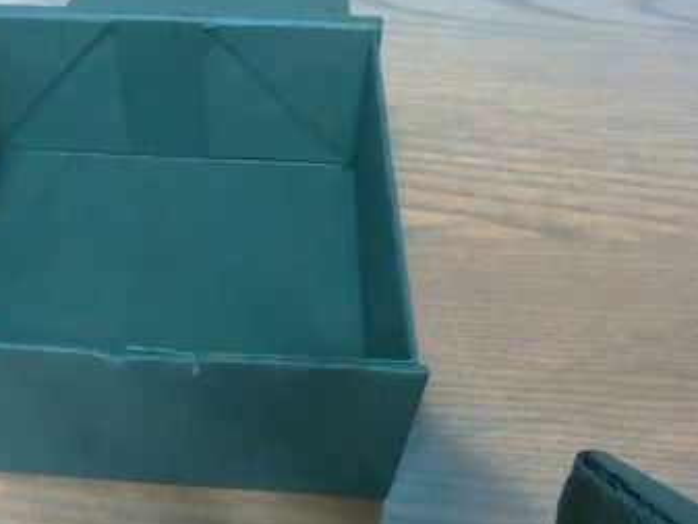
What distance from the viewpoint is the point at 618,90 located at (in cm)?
43.0

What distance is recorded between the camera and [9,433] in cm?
19.8

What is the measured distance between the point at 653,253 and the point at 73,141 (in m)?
0.29

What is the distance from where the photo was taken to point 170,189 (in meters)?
0.33

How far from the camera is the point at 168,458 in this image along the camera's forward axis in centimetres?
21.0

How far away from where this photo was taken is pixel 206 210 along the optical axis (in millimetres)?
318

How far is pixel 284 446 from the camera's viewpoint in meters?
0.20

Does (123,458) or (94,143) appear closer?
(123,458)

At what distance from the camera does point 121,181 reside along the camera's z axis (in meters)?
0.33

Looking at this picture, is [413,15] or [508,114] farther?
[413,15]

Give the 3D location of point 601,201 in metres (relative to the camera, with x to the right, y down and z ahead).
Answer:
(0.123, -0.030, 0.354)

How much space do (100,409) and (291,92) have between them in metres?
0.18

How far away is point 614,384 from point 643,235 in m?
0.09

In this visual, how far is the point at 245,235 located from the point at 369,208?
64 mm

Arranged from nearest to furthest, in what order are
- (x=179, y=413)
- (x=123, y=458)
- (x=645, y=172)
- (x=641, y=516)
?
1. (x=641, y=516)
2. (x=179, y=413)
3. (x=123, y=458)
4. (x=645, y=172)

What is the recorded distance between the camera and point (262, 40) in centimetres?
29.6

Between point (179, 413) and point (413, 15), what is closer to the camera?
point (179, 413)

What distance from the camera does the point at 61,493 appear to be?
0.715ft

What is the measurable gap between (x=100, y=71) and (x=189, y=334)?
0.14m

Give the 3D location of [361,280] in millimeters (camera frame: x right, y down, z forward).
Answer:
(4, 8, 290)

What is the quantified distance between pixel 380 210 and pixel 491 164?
13.7cm

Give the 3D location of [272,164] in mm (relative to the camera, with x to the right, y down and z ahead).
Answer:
(-41, -50, 346)

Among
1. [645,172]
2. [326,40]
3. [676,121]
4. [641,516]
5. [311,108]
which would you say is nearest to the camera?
[641,516]
